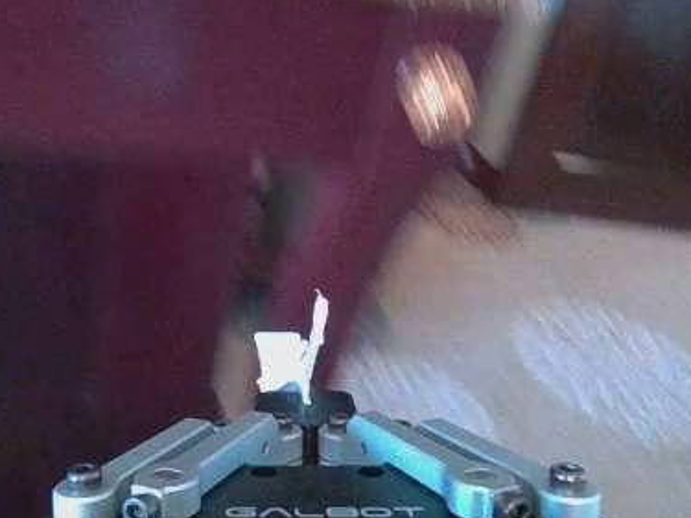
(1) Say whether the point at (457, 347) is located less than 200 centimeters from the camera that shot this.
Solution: yes
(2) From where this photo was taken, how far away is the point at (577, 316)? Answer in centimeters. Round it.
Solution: 169 centimeters from the camera.
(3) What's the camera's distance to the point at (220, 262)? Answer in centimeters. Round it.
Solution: That's 94 centimeters.
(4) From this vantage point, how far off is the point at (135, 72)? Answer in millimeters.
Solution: That's 357 millimeters.
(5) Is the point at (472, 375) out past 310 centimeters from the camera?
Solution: no
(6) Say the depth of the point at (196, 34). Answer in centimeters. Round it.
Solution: Approximately 36 centimeters.
